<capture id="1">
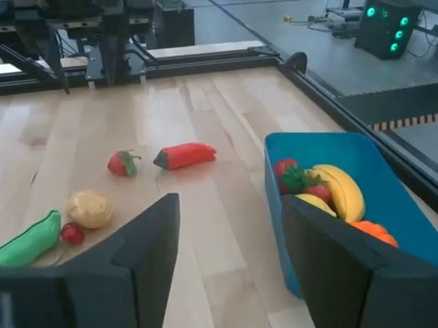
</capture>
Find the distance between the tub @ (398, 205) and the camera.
0.297 meters

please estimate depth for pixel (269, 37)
3.495 meters

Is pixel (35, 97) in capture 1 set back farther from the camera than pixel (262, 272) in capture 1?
yep

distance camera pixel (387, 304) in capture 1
0.054 meters

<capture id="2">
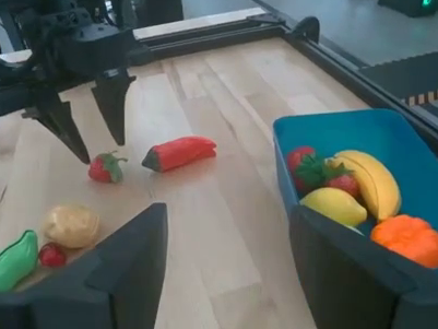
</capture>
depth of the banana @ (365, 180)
0.341 meters

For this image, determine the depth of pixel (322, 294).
0.085 meters

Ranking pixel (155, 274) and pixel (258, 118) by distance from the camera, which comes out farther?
pixel (258, 118)

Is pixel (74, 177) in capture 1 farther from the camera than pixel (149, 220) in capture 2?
yep

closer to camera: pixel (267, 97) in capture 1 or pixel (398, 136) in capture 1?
pixel (267, 97) in capture 1

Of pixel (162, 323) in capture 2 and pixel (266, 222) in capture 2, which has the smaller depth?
pixel (162, 323) in capture 2

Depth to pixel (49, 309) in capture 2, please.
0.038 meters

